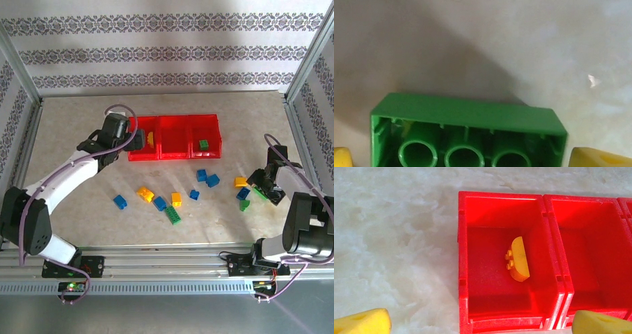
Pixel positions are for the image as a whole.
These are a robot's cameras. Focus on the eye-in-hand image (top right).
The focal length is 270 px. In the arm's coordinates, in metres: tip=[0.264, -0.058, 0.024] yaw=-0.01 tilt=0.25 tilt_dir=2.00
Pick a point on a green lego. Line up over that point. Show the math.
Green lego: at (466, 155)
Going straight down, the gripper lands at: (461, 160)
Gap right in the picture ≈ 0.002 m
Gap up in the picture ≈ 0.003 m
Picture right, in the arm's axes = (cos(yaw), sin(yaw)) = (cos(-0.01), sin(-0.01)) = (1.000, -0.010)
Picture up, in the arm's axes = (-sin(yaw), cos(yaw)) = (0.010, 1.000)
Move = gap right × picture right + gap up × picture up = 0.002 × (1.000, -0.010) + 0.003 × (0.010, 1.000) = (0.002, 0.003) m
New position = tip + move = (0.264, -0.058) + (0.002, 0.003) = (0.266, -0.055) m
Length of the move = √(0.002² + 0.003²) = 0.004 m
Lined up to begin with (within 0.02 m)? 0.004 < 0.02, so yes
